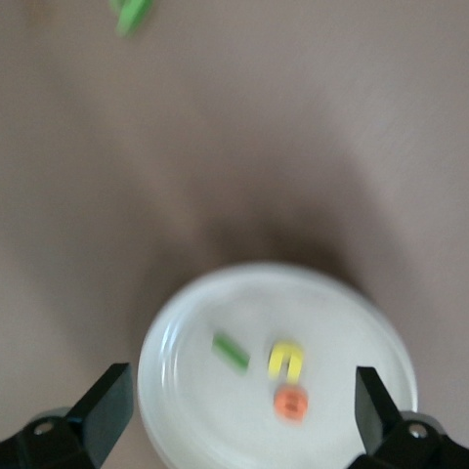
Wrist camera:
The gap between the jaw tips and the beige plate at <367, 332> is about five inches.
